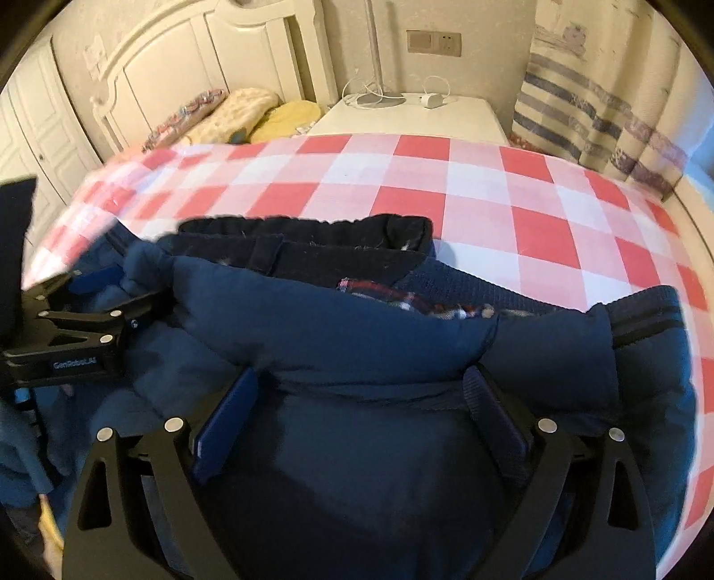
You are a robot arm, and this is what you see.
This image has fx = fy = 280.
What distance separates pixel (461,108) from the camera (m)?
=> 0.638 m.
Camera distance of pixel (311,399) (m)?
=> 0.111 m.
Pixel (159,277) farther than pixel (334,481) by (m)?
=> 0.057 m.
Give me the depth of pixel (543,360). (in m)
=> 0.090 m.
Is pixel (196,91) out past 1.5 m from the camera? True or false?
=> False.
